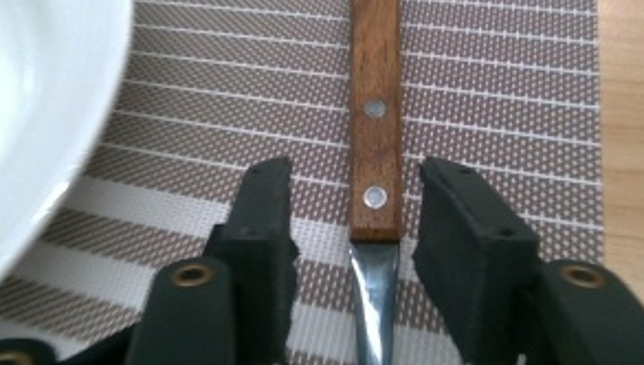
[request] Compute the depth of the spot at <64, 27> in camera coordinates.
A. 8.6 inches
B. 5.4 inches
C. 3.3 inches
D. 2.1 inches
[reply] B. 5.4 inches
[request] What's the camera depth reading for the spot at <385, 159>?
A. 2.8 inches
B. 1.9 inches
C. 4.2 inches
[reply] C. 4.2 inches
[request] i need the depth for the spot at <414, 84>
A. 5.7 inches
B. 3.1 inches
[reply] A. 5.7 inches
[request] How far is the spot at <618, 124> from where the picture was taken?
A. 5.2 inches
B. 3.6 inches
[reply] A. 5.2 inches
[request] What's the camera's distance to the spot at <258, 139>?
A. 2.9 inches
B. 0.7 inches
C. 1.5 inches
D. 5.6 inches
[reply] D. 5.6 inches
[request] What's the camera depth reading for the spot at <559, 166>?
A. 9.1 inches
B. 2.8 inches
C. 5.0 inches
[reply] C. 5.0 inches
